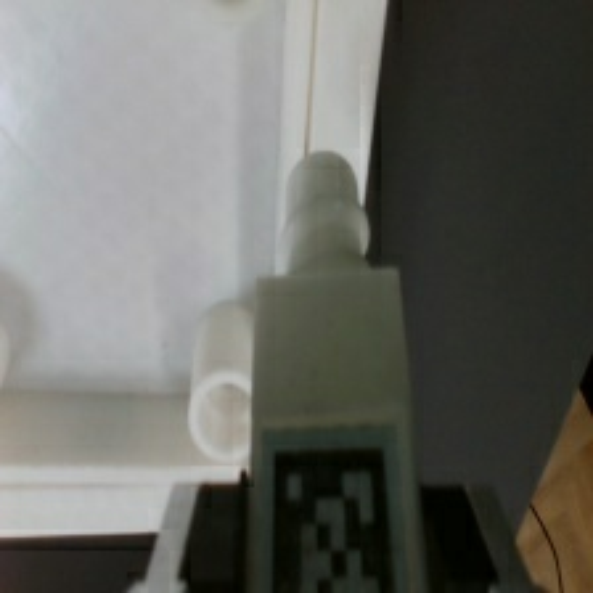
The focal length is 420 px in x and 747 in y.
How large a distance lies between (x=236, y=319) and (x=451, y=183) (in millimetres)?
101

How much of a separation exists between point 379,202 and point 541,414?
0.458 ft

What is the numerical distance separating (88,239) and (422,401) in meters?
0.17

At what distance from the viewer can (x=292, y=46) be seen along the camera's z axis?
131 mm

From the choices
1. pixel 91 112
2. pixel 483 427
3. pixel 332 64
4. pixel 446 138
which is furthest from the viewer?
pixel 483 427

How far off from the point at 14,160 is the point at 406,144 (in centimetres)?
15.3

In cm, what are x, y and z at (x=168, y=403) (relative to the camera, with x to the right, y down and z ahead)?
(-6.6, 3.1, 20.8)

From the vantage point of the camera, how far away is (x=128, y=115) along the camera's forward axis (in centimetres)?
15.6

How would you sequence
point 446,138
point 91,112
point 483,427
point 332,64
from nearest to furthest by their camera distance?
point 332,64 → point 91,112 → point 446,138 → point 483,427

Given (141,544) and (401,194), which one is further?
(141,544)

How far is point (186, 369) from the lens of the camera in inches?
8.05

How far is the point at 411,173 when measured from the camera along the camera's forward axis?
0.588 ft

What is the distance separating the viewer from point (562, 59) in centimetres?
16.7

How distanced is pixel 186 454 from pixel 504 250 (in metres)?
0.16

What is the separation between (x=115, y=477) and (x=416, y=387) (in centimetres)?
15.4

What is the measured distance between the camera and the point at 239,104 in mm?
158

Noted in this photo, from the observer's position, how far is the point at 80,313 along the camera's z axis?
0.19 metres

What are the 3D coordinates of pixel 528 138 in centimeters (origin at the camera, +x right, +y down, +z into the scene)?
(9.7, -3.7, 17.9)

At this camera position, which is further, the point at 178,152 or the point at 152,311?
the point at 152,311

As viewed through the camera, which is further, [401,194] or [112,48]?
[401,194]

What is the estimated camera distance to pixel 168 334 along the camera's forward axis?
19.6 cm

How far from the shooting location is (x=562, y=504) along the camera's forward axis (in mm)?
1592

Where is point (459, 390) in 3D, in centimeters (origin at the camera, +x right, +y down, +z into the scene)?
(8.8, 3.1, 23.3)
